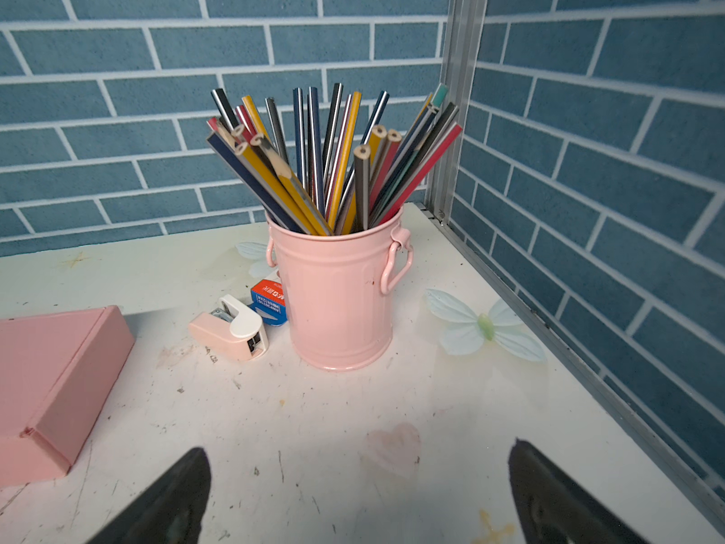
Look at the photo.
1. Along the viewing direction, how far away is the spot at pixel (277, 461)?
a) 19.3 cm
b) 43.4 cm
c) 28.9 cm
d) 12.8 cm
a)
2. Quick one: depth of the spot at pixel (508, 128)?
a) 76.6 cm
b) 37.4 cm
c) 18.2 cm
b)
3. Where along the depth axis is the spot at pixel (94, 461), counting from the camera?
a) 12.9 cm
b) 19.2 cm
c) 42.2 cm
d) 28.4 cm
b)
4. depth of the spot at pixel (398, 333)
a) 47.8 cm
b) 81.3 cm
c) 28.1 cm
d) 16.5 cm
c)
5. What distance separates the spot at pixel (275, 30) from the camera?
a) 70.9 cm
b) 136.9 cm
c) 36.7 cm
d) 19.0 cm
c)
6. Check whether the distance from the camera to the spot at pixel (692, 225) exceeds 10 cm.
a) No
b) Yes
b)
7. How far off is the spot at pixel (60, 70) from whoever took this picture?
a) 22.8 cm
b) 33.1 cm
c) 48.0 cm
b)
